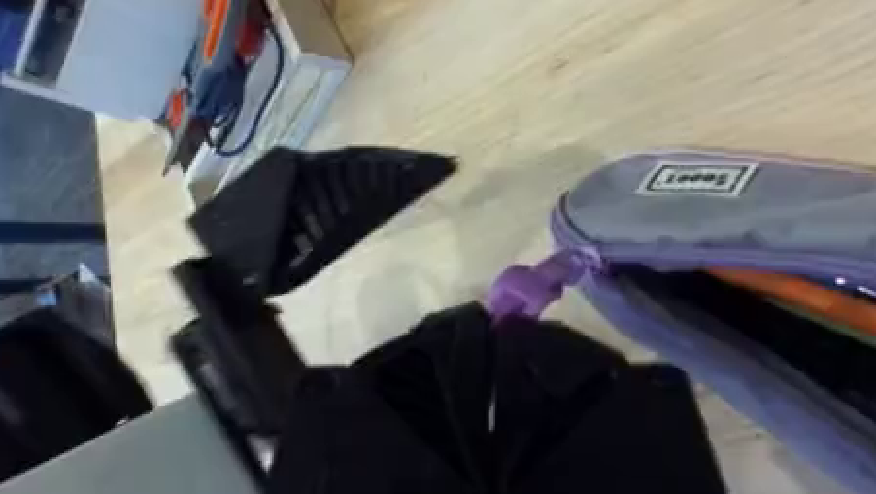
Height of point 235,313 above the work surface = 16.3 cm
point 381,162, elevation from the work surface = 12.2 cm
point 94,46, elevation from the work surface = 10.6 cm
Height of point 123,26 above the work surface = 9.4 cm
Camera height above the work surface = 29.3 cm
